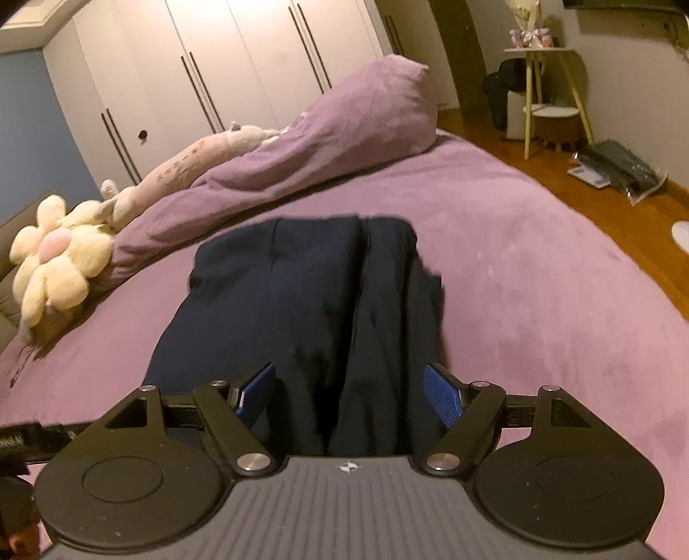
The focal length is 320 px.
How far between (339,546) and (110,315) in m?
0.865

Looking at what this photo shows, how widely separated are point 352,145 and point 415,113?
0.545 ft

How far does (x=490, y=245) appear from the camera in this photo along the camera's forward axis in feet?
1.148

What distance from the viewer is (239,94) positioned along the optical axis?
70.55 inches

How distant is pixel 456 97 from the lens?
3.074 metres

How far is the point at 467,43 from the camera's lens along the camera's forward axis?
2.334 meters

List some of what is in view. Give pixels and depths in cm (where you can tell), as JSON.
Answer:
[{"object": "small side table", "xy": [529, 107], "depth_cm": 144.6}, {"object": "black bag", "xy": [620, 168]}, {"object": "bunched purple duvet", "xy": [336, 129], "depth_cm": 63.2}, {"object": "cream flower plush", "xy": [56, 254]}, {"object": "long pink plush", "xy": [189, 159], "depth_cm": 80.3}, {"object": "purple bed", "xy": [538, 280], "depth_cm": 27.5}]

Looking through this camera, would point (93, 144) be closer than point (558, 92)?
No

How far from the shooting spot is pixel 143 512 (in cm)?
3.6

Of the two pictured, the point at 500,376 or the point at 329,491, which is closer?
the point at 329,491

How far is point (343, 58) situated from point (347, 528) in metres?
2.298

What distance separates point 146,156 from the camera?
1.928 m

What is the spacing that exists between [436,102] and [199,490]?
33.17 inches

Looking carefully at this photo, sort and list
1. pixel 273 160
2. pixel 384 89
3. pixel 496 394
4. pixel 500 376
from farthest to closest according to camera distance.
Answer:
pixel 273 160 → pixel 384 89 → pixel 500 376 → pixel 496 394

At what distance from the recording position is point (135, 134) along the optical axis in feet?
5.925

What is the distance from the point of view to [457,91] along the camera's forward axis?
303.2 centimetres

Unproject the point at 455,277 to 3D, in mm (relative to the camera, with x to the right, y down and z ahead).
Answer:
(113, -15, 326)

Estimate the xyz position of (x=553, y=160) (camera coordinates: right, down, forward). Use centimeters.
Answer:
(126.2, -80.7, 157.2)
